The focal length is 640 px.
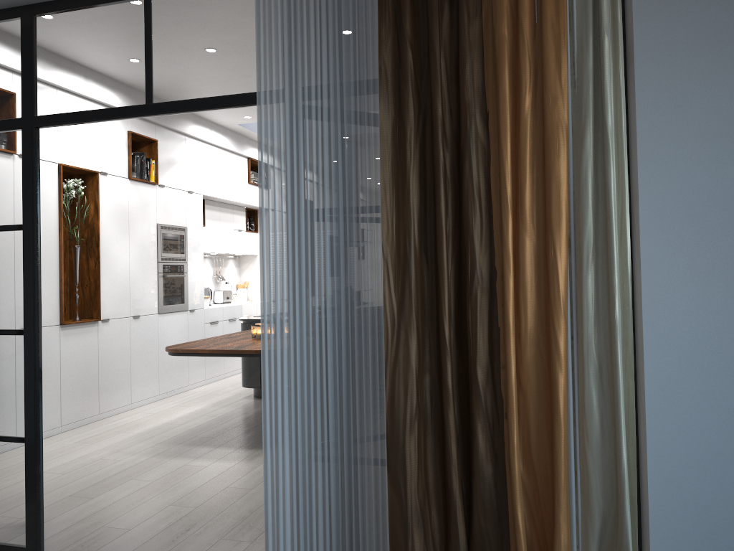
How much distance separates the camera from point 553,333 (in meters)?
2.07

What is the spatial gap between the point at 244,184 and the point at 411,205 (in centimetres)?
728

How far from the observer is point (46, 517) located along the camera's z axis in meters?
3.62

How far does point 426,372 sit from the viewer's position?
2192 mm

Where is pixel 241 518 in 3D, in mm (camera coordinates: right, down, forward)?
(-698, 1447, 3546)

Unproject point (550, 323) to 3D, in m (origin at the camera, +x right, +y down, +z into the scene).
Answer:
(0.60, 0.21, 2.08)

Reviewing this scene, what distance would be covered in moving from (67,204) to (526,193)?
5.00 metres

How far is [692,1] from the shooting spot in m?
2.10

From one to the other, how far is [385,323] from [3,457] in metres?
2.22

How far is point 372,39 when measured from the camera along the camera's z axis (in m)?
2.36

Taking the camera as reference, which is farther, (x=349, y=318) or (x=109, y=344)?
(x=109, y=344)

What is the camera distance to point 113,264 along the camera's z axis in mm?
6353

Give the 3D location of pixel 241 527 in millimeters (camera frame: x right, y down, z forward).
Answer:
(-672, 1443, 3413)

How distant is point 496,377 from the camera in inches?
85.2

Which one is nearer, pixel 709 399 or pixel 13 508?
pixel 709 399

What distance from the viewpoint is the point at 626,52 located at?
2354mm

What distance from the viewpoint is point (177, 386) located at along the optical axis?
737 centimetres

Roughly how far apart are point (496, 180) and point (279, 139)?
86 centimetres

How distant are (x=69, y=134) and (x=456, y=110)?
15.5 ft

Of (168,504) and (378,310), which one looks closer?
(378,310)

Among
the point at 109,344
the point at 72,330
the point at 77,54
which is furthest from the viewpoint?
the point at 109,344

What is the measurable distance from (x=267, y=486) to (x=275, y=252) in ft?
2.94

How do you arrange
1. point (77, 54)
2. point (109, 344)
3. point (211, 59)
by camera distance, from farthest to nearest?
point (109, 344) > point (77, 54) > point (211, 59)
